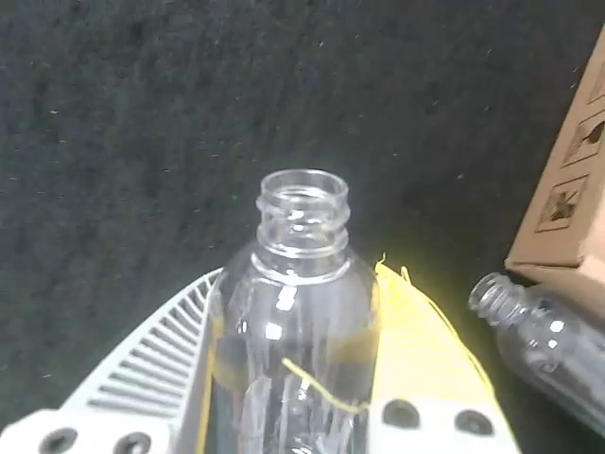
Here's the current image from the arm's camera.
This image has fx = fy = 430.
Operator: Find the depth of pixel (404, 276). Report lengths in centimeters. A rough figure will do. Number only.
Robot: 20
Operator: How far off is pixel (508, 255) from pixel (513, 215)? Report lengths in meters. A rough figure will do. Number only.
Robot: 0.02
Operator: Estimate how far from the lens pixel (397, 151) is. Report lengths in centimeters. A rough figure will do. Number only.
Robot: 21
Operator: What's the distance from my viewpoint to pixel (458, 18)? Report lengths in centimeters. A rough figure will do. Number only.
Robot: 21
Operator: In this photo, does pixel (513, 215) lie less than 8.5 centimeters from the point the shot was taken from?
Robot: nope
